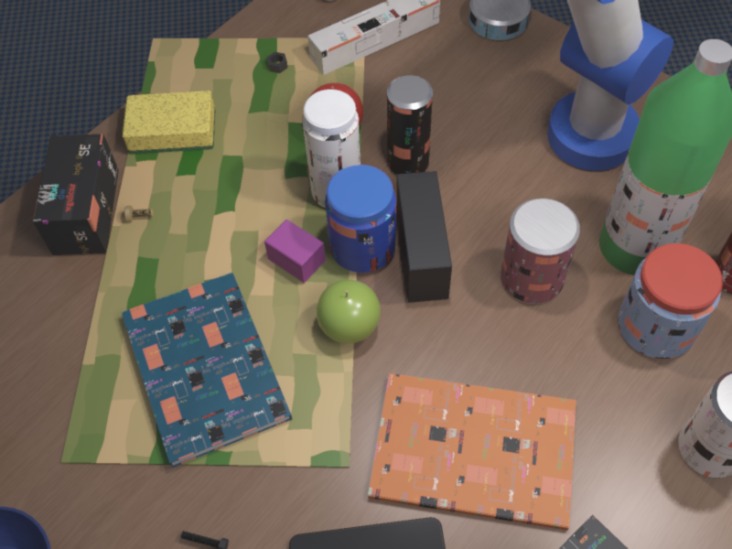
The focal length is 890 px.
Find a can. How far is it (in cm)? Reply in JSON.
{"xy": [409, 124], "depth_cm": 103.4}
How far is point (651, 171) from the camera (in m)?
0.89
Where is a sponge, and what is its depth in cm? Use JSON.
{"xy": [169, 122], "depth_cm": 113.3}
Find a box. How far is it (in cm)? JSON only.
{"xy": [77, 195], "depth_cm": 103.0}
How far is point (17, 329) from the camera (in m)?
1.02
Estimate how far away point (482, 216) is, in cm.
108.9
